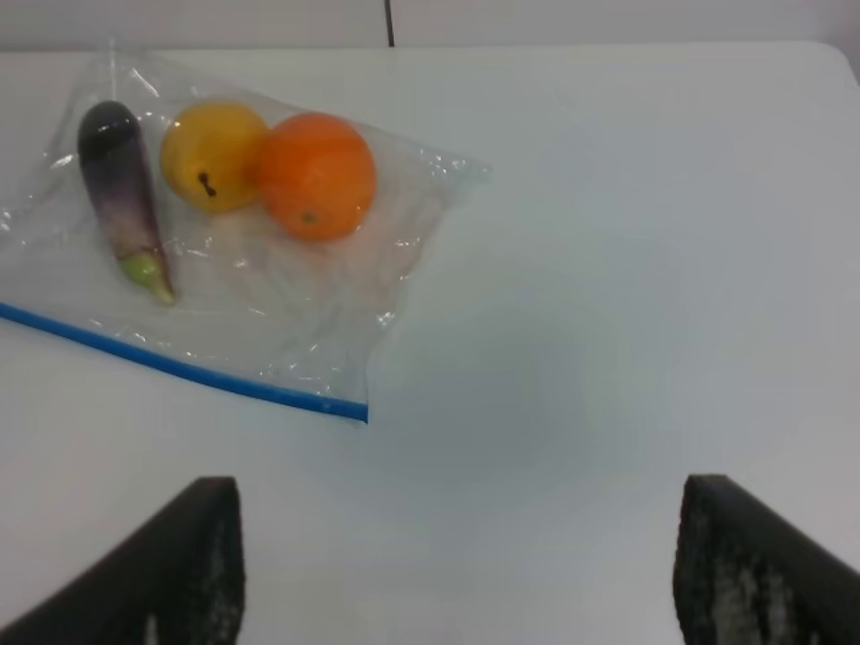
The estimated width of the orange fruit is 7.2 cm.
The real-world distance between the bag located at x=246, y=276 and the orange fruit located at x=317, y=168 is approximately 8.5 cm.
From the viewpoint of this photo, the blue strip is 46.0 cm away.
